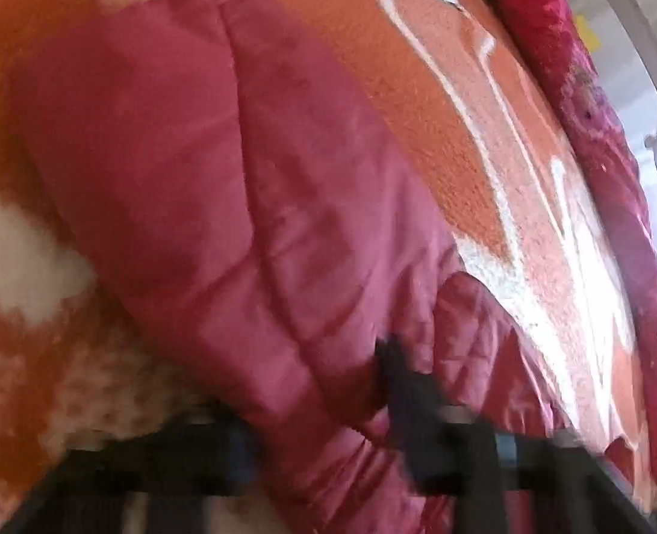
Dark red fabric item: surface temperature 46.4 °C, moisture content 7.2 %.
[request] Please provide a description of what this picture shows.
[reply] The picture shows a quilted, dark red fabric item, resembling a garment, lying on an orange and white patterned textile, with dark gripper parts at the lower edge and a pink-red patterned fabric at the upper right.
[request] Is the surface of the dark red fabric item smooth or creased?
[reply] The dark red fabric item is creased.
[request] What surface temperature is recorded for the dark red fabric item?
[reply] The recorded surface temperature is 46.4 °C.
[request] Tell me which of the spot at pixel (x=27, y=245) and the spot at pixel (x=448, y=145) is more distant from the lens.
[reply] The spot at pixel (x=448, y=145)
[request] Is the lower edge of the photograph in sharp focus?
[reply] No, the lower edge of the photograph is blurred.
